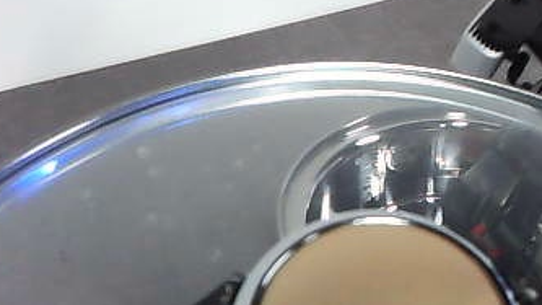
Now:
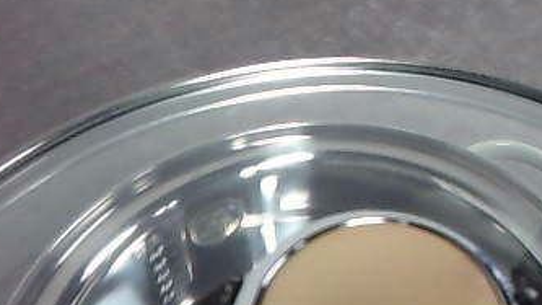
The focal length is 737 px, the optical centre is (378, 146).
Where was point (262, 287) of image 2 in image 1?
moved
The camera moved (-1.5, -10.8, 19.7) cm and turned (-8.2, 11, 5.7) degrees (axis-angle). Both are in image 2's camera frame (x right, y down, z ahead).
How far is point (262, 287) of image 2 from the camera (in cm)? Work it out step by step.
Match in image 1: it moved, so can't triangulate
Depth: about 10.5 cm
